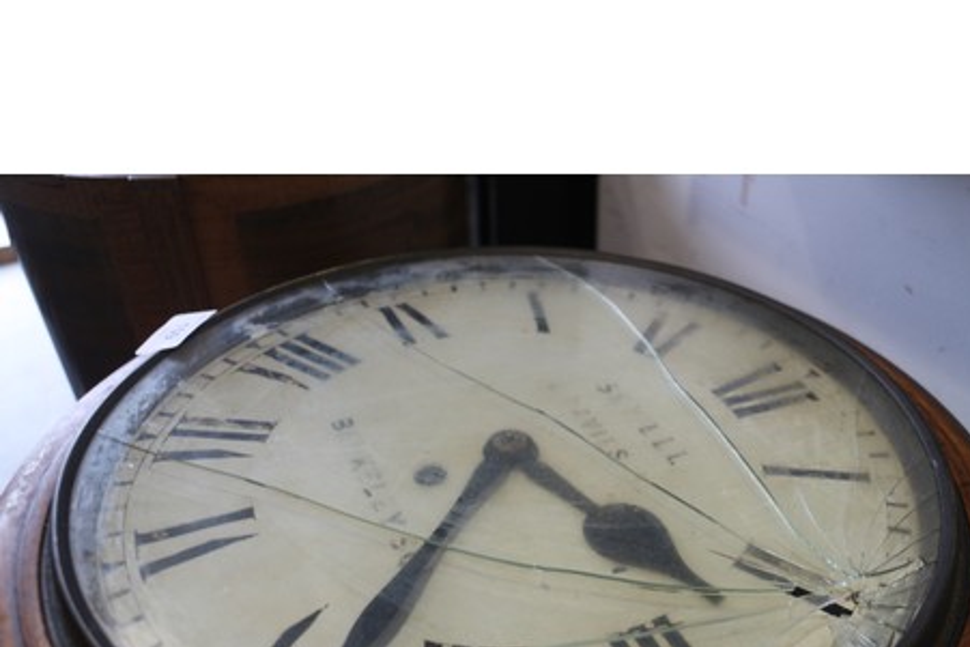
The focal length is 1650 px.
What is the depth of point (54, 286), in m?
0.761
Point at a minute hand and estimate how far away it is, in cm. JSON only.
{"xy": [405, 585], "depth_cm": 53.6}
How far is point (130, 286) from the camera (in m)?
0.739
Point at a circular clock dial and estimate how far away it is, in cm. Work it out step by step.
Position in the image: (506, 532)
Edges: (54, 538), (951, 532)
Apparent span = √((951 - 54)² + (538 - 532)²) = 897 px
Physical span ≈ 30.1 cm
Depth = focal length · physical span / apparent span = 1650 · 30.1 / 897 = 55.4 cm
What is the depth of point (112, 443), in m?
0.573
